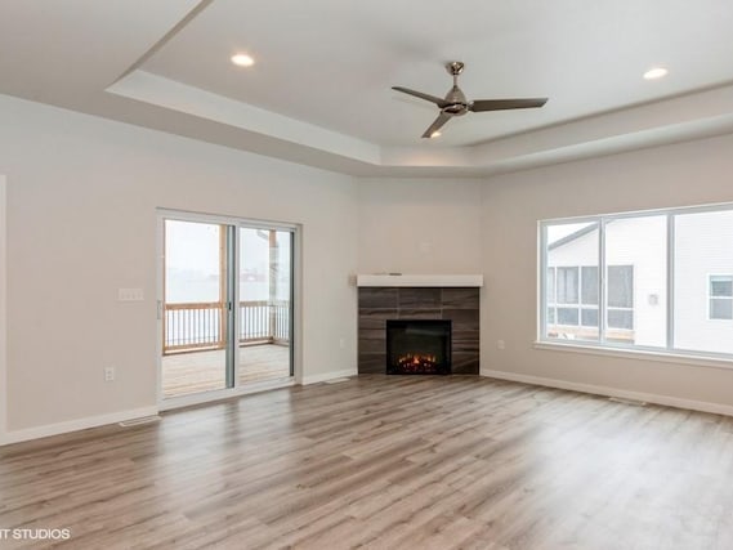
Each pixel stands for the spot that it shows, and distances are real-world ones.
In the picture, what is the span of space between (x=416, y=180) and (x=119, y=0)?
4.64 meters

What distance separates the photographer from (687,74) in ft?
12.6

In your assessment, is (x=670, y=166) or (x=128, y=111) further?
(x=670, y=166)

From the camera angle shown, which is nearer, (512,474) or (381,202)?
(512,474)

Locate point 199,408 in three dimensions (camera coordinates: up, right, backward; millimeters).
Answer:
(-1356, -1693, -4813)

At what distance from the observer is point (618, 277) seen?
554 cm

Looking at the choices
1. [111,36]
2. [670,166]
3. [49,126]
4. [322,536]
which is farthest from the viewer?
[670,166]

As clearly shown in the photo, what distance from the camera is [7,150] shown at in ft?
12.5

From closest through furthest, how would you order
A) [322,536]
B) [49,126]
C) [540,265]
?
[322,536] < [49,126] < [540,265]

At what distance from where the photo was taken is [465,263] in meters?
6.67

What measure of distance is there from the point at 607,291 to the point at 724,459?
96.8 inches

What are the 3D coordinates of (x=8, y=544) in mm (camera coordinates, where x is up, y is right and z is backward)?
(-1331, -1769, -2361)

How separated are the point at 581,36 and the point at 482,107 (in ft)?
2.59

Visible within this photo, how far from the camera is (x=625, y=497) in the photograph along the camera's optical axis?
9.41 ft

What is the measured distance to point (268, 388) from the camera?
5699mm

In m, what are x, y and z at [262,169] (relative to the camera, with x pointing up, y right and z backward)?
(1.23, -1.22, -5.56)

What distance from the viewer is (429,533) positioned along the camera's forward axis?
2.46 m

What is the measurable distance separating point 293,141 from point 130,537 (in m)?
3.80

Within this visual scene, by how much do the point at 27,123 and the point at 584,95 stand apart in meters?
4.80

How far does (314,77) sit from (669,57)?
9.02 feet

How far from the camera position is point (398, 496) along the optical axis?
288 centimetres

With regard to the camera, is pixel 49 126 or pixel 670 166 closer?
pixel 49 126

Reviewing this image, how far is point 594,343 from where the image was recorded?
569 cm
